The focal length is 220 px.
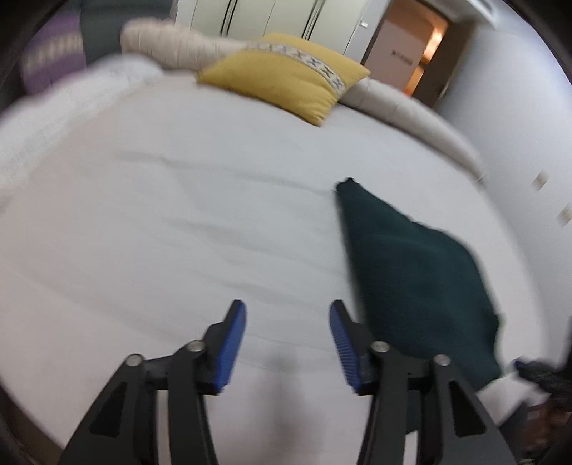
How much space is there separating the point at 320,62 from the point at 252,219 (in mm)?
541

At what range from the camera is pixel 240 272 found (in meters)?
0.19

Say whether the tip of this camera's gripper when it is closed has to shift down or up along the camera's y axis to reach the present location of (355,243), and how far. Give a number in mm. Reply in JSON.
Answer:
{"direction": "up", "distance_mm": 38}

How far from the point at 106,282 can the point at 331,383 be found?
8.32 inches

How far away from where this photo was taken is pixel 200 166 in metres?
0.26

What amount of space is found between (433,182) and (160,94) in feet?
2.50

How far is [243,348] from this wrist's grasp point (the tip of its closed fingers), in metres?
0.06

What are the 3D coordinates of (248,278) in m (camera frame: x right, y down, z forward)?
(-0.032, 0.027, 0.189)

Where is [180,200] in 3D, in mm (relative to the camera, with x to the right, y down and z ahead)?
(-116, -51, 220)

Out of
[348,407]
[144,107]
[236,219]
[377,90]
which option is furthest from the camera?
[377,90]

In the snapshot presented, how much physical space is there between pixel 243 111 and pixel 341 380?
0.50 m

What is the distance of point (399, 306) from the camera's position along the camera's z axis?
0.17 metres

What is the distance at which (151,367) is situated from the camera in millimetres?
67

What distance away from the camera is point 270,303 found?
0.592 feet

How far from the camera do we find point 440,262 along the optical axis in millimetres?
217

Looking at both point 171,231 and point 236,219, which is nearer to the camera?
point 171,231

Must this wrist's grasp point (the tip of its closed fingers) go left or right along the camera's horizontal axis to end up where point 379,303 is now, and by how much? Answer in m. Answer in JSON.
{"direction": "right", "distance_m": 0.084}

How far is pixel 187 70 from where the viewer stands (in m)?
0.55

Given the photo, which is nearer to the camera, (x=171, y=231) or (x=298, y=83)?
(x=171, y=231)

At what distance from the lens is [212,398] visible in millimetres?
123

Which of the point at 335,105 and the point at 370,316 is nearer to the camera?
the point at 370,316

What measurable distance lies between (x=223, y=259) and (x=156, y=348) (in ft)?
0.32

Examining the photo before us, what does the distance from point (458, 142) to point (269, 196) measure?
926 millimetres

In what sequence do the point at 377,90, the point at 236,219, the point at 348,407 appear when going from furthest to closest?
the point at 377,90 > the point at 236,219 > the point at 348,407

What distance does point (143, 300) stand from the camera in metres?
0.15

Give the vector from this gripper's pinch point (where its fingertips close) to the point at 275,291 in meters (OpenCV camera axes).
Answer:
(-0.009, 0.004, 0.058)

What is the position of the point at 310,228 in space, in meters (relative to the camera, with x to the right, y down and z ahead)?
(0.028, -0.020, 0.245)
